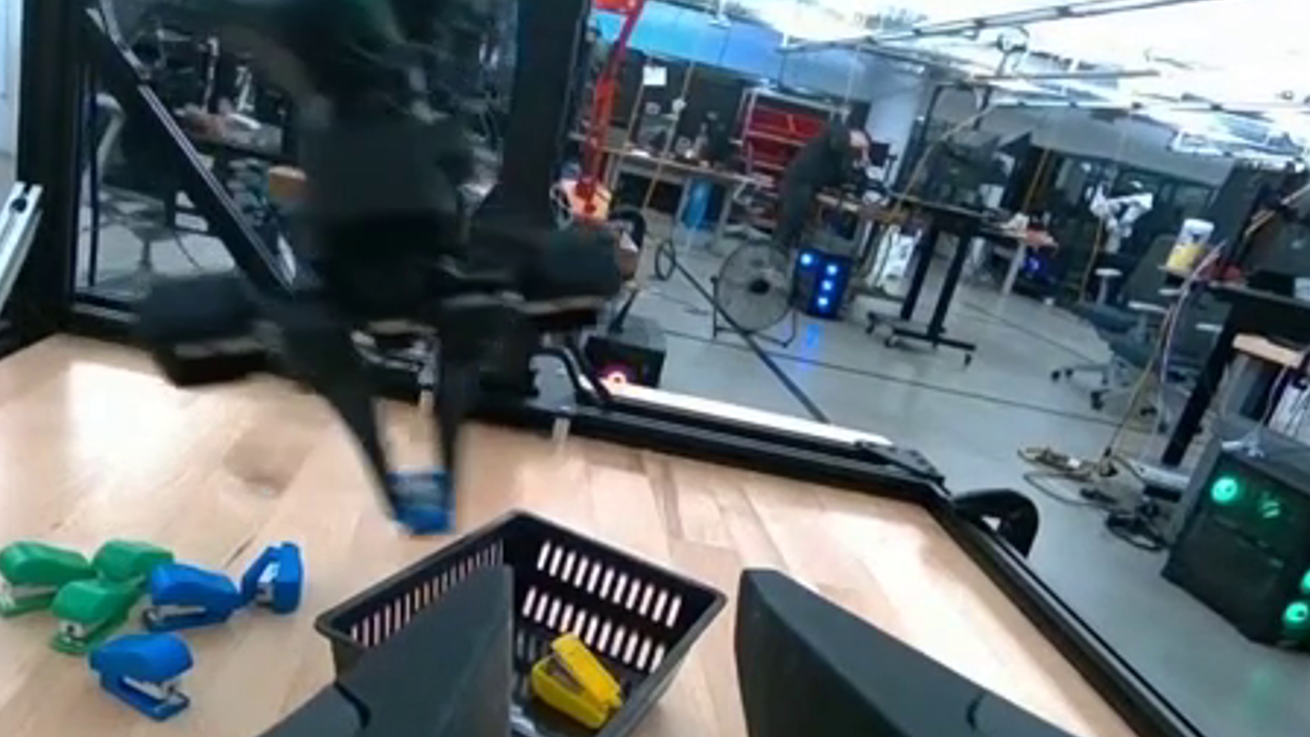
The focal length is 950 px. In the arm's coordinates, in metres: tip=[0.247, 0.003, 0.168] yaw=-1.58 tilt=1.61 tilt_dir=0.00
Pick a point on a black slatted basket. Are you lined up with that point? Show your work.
Black slatted basket: pixel (597, 595)
Going straight down, the gripper lands: below the image
Error right in the image ≈ 0.044 m
Error up in the image ≈ 0.310 m
Image right, in the arm's axes = (cos(yaw), sin(yaw)) = (cos(-1.58), sin(-1.58)) = (-0.009, -1.000)
Image up, in the arm's axes = (-sin(yaw), cos(yaw)) = (1.000, -0.009)
Move = error right × image right + error up × image up = 0.044 × (-0.009, -1.000) + 0.310 × (1.000, -0.009) = (0.310, -0.047) m
New position = tip + move = (0.247, 0.003) + (0.310, -0.047) = (0.557, -0.044) m
Length of the move = √(0.310² + (-0.047)²) = 0.314 m
Lined up (within 0.02 m)? 0.314 ≥ 0.02, so no
